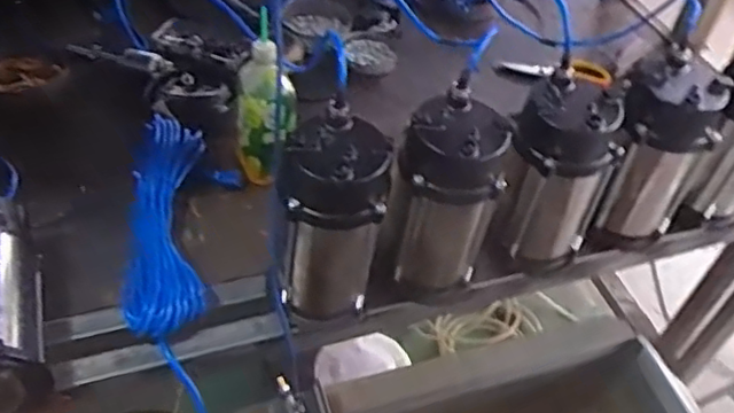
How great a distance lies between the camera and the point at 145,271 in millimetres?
860

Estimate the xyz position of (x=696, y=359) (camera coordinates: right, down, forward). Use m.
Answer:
(0.683, 0.317, 1.452)

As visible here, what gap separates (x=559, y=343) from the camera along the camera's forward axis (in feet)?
2.882

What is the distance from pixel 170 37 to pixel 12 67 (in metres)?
0.257

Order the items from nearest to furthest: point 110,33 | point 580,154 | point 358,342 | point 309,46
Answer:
point 580,154, point 309,46, point 110,33, point 358,342

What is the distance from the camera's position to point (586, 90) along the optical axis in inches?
33.28

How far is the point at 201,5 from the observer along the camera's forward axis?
4.510ft

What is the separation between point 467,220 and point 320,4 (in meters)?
0.609

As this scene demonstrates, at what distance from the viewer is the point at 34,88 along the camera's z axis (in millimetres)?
1090

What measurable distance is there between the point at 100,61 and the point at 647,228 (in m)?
0.884

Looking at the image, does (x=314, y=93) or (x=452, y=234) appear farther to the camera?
(x=314, y=93)

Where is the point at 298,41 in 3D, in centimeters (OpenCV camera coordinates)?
(-11.7, -28.2, 119.8)

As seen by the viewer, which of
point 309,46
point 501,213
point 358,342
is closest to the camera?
point 501,213

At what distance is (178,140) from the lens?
1020 millimetres

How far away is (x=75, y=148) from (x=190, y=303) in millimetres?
362

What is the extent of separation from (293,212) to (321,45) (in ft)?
1.713

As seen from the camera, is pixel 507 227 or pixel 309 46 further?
pixel 309 46

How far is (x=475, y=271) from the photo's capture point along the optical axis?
3.079 ft

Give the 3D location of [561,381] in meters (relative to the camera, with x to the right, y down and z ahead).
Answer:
(0.257, 0.231, 0.927)

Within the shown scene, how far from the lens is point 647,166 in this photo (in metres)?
0.923

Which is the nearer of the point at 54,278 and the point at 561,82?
the point at 561,82

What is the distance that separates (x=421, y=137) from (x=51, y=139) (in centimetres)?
60.7

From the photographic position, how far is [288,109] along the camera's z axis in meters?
0.942
